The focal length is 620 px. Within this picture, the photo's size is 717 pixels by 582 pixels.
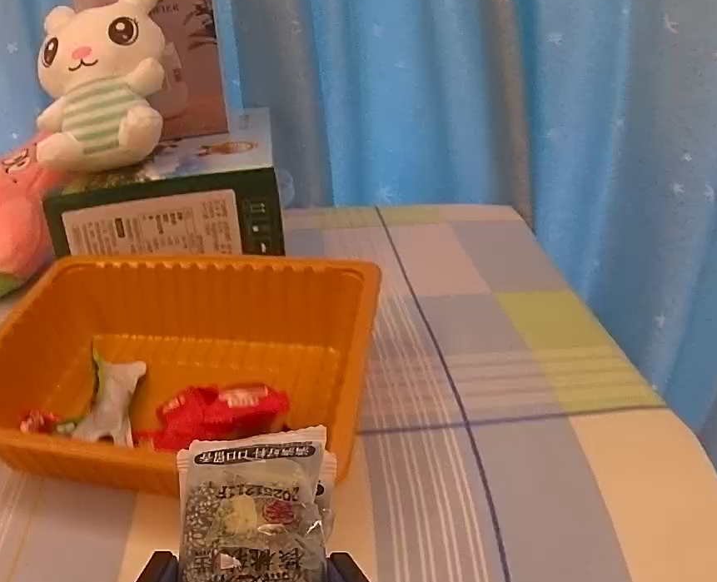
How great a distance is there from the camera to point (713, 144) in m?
0.68

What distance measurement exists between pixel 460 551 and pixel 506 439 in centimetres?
10.1

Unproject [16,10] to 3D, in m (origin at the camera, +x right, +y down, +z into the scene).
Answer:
(-0.475, -0.448, 0.762)

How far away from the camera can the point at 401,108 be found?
831 millimetres

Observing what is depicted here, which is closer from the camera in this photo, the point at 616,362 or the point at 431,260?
the point at 616,362

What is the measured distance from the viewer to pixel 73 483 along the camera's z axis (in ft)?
1.20

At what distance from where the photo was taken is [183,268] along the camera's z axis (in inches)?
18.72

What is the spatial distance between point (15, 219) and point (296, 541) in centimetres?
53.5

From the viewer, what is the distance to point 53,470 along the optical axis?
1.167 ft

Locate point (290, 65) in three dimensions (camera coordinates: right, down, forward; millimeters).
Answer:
(-72, -272, 710)

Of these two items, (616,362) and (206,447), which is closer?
(206,447)

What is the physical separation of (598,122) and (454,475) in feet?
1.91

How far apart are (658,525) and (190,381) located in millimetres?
344

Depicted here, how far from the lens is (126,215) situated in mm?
504

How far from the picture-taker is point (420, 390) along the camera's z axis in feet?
1.47

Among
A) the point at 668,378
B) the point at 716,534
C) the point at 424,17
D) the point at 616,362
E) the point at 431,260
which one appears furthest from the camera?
the point at 668,378

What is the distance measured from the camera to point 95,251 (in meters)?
0.51

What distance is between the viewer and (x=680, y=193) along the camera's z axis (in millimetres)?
731

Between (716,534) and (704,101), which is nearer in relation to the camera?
(716,534)

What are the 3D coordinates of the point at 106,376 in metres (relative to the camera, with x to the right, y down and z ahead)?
(-0.177, 0.057, 0.411)

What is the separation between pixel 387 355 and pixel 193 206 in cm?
20.2

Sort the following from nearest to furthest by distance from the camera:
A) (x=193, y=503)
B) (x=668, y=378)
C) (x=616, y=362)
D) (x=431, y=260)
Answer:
(x=193, y=503)
(x=616, y=362)
(x=431, y=260)
(x=668, y=378)

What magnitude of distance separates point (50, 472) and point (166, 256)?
0.640ft
